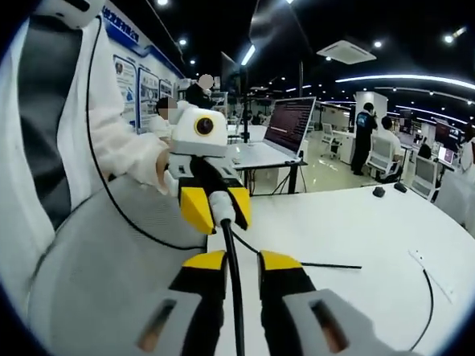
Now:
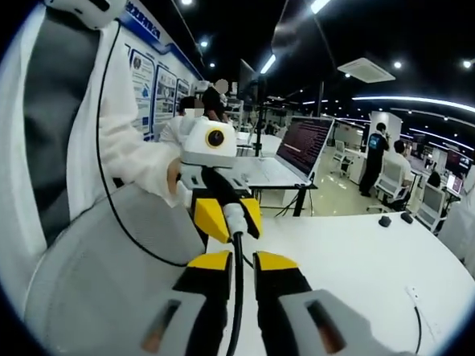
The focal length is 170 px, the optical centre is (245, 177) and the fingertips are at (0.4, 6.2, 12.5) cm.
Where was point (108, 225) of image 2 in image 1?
[106, 214]
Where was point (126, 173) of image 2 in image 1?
[117, 166]
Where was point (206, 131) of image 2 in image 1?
[194, 119]
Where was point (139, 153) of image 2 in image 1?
[128, 146]
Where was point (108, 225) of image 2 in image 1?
[107, 214]
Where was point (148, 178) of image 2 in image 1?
[139, 170]
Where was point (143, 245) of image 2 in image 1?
[145, 230]
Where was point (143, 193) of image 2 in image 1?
[136, 183]
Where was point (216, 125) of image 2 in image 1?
[205, 113]
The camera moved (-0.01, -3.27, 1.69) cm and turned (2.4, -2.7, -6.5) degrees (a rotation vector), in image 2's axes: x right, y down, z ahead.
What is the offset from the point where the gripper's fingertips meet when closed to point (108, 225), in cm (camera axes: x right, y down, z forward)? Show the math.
Match in image 1: (106, 214)
Lens distortion: too large to triangulate
Depth: about 17.9 cm
Right of the camera: about -19.9 cm
Down from the camera: about 7.0 cm
From the fingertips = (right, down, depth) - fingertips = (-19.9, 7.0, 17.9) - (0.4, 6.2, 12.5) = (-20.3, 0.8, 5.4) cm
Would the fingertips close on that exact spot? no
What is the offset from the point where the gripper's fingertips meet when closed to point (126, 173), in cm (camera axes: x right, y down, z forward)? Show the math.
Match in image 1: (117, 166)
Lens distortion: too large to triangulate
Depth: about 25.0 cm
Right of the camera: about -21.2 cm
Down from the camera: about -0.8 cm
From the fingertips = (right, down, depth) - fingertips = (-21.2, -0.8, 25.0) - (0.4, 6.2, 12.5) = (-21.6, -7.0, 12.5) cm
Would the fingertips close on that exact spot? no
